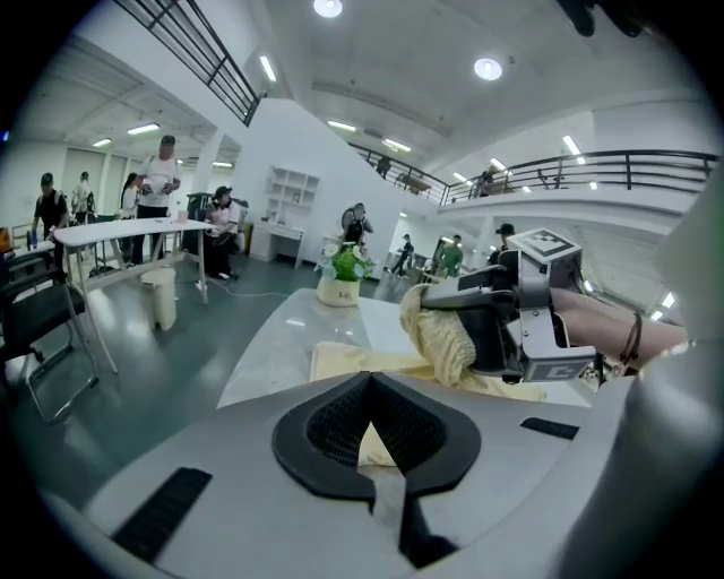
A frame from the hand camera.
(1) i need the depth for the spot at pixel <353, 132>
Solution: 6.07m
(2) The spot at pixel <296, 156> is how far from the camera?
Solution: 2.93m
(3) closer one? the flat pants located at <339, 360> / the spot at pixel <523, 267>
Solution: the spot at pixel <523, 267>
